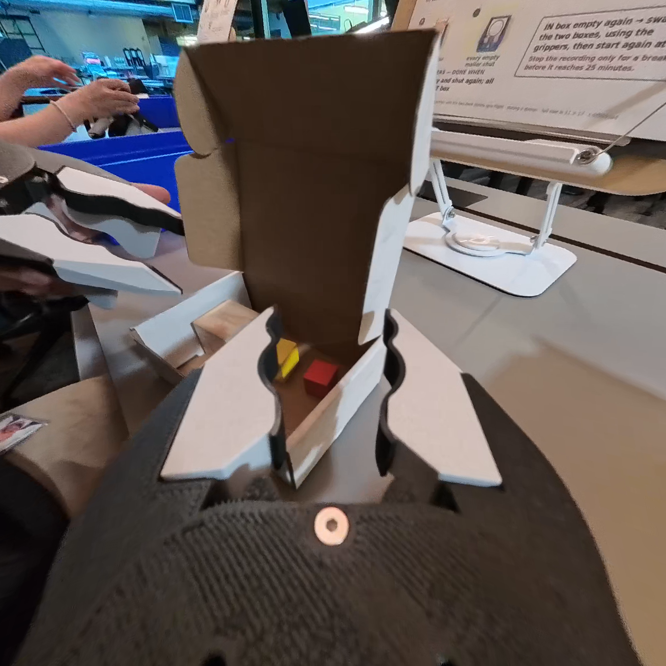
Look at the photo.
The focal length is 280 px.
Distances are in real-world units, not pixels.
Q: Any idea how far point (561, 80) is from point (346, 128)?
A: 9.1 inches
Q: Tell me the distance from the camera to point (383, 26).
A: 53.5 inches
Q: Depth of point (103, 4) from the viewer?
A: 175.2 inches
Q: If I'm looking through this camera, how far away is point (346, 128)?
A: 5.3 inches
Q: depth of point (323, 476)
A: 7.1 inches
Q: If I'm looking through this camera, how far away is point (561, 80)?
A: 9.0 inches
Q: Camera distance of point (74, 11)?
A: 172.2 inches
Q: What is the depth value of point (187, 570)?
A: 1.8 inches
